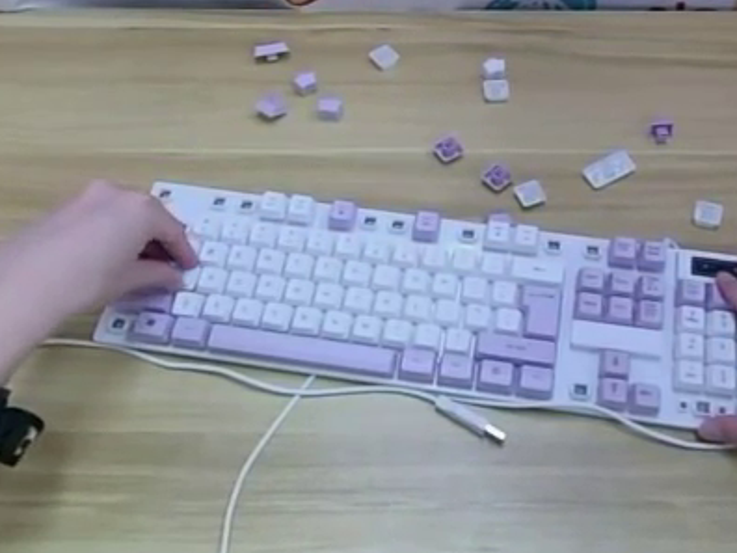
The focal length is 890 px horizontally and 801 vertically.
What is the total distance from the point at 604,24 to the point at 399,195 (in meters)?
0.26

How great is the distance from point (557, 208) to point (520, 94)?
4.38 inches

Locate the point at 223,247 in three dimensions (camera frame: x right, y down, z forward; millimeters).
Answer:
(-94, -23, 598)

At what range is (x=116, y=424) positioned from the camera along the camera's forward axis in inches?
22.56

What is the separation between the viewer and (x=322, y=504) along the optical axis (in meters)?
0.55

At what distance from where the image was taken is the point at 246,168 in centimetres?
64.6

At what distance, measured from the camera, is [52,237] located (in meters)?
0.47

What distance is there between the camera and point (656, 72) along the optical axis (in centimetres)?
67.2

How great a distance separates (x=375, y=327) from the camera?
1.870ft

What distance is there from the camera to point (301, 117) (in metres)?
0.67

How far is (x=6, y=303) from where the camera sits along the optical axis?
0.46 meters

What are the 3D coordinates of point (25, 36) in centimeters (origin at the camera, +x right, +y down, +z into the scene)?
(-27.9, -21.7, 72.6)

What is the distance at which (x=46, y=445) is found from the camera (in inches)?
22.65

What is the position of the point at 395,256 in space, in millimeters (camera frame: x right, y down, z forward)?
(18, -15, 587)
